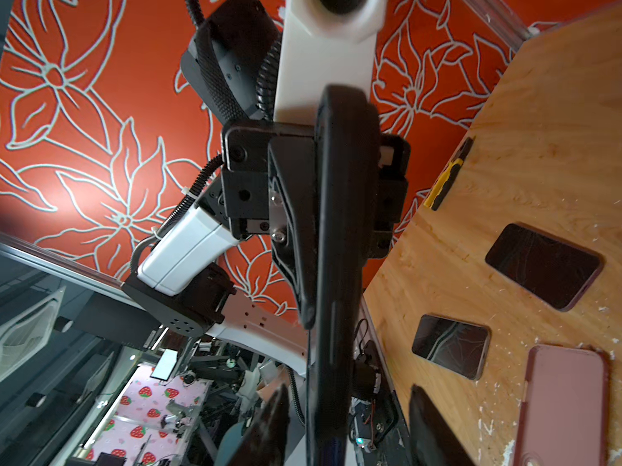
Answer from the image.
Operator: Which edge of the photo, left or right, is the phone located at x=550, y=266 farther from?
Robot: Left
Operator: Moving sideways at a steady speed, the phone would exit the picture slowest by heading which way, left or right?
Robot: Left
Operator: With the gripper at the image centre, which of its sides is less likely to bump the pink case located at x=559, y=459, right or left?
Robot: Left
